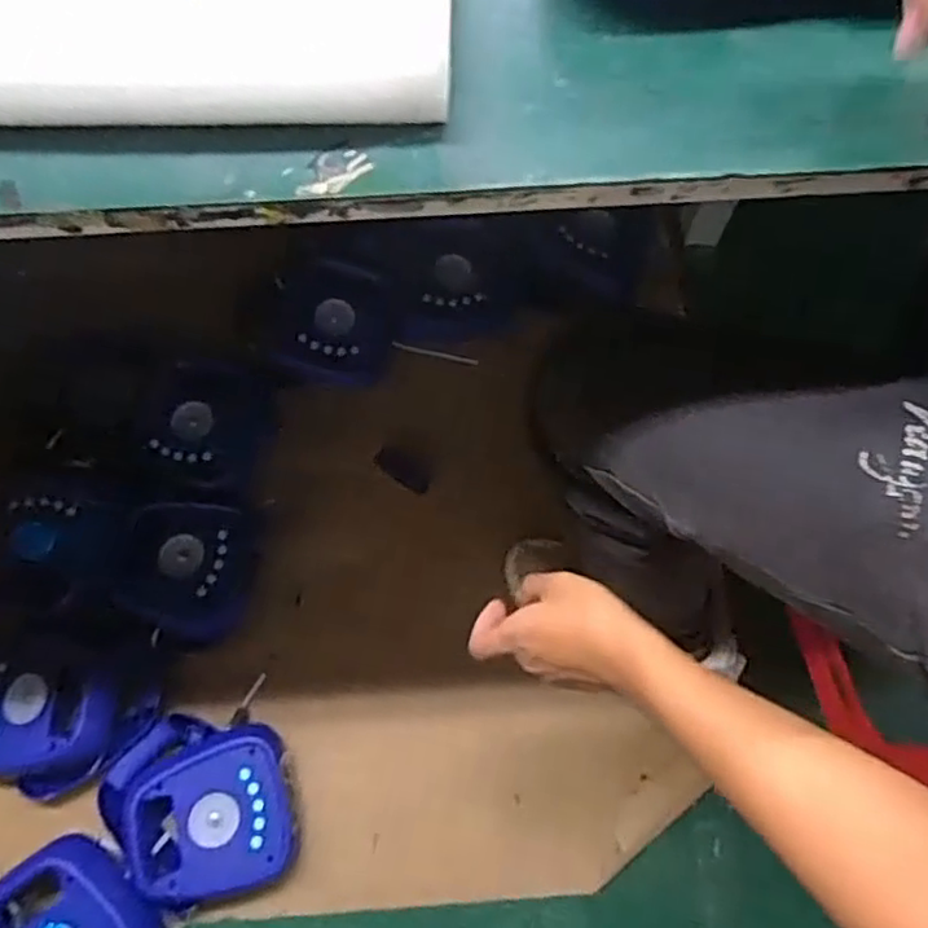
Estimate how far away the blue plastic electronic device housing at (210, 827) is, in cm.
88.4
